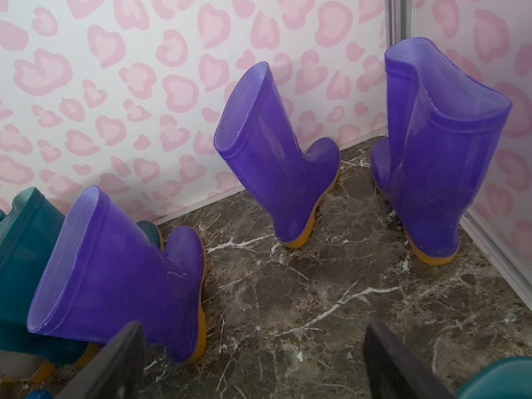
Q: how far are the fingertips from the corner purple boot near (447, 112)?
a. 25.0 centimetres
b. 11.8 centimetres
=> a
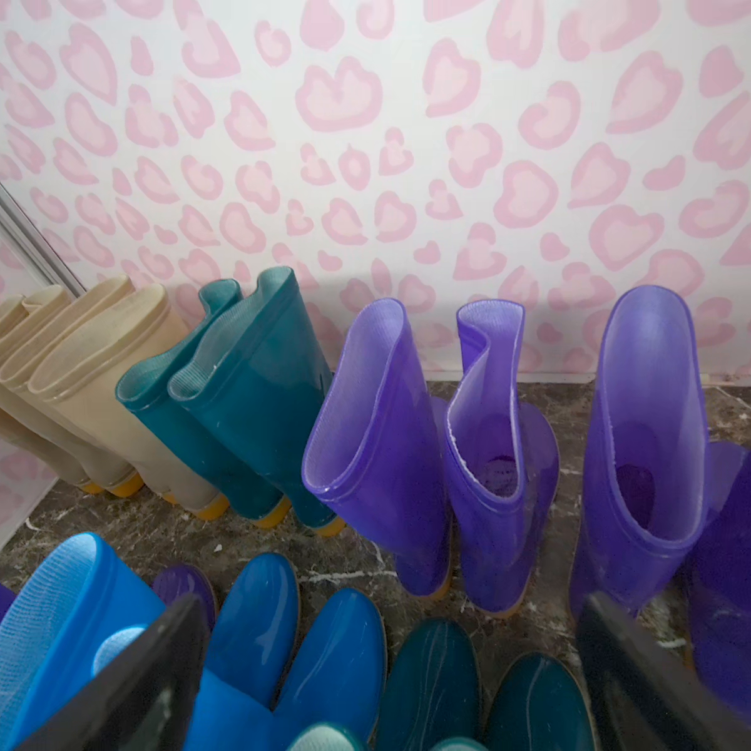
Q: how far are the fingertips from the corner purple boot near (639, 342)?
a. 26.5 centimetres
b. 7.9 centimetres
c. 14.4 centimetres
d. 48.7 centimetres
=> a
